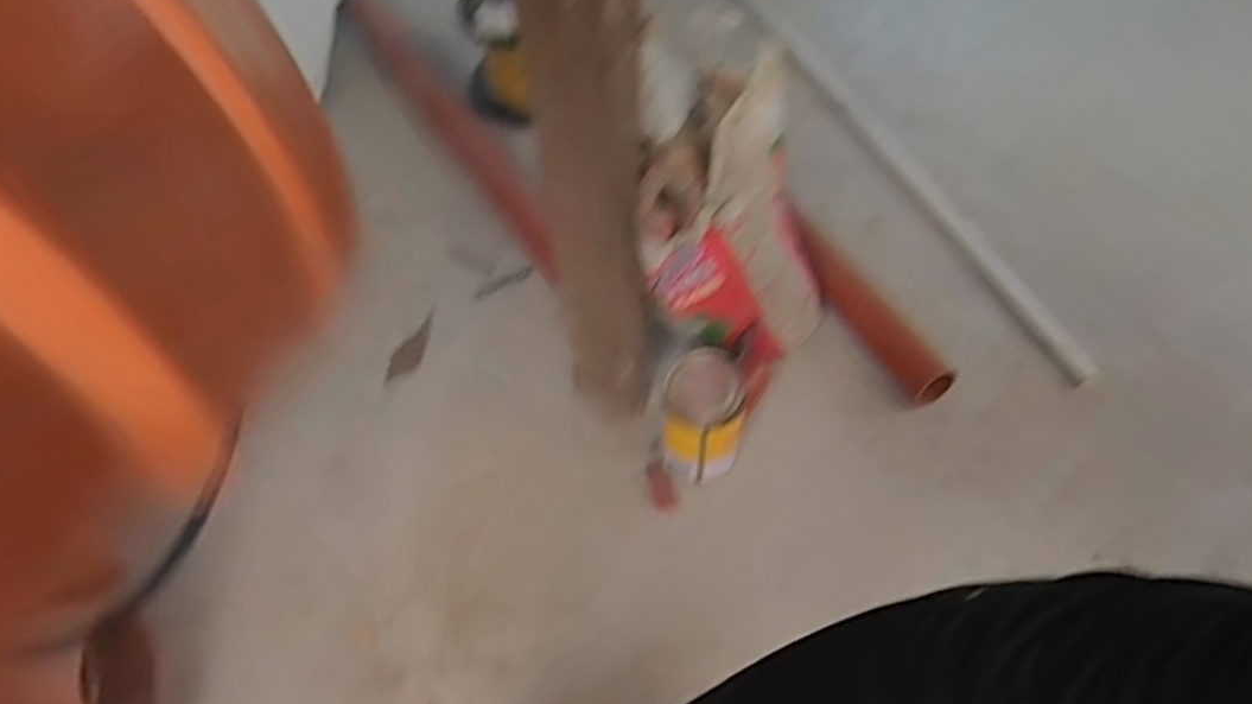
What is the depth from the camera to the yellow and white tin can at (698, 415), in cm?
81.2
